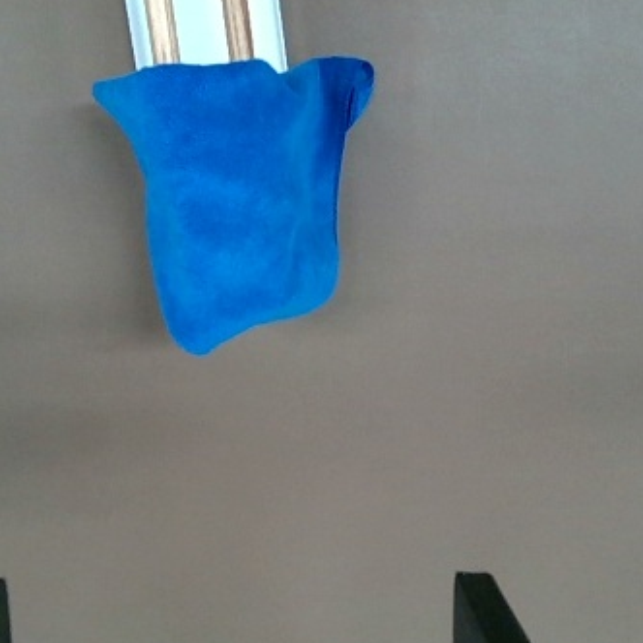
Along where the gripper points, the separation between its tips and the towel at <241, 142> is 0.268 metres.
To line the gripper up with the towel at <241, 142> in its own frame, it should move 0.014 metres to the left and 0.130 metres up.
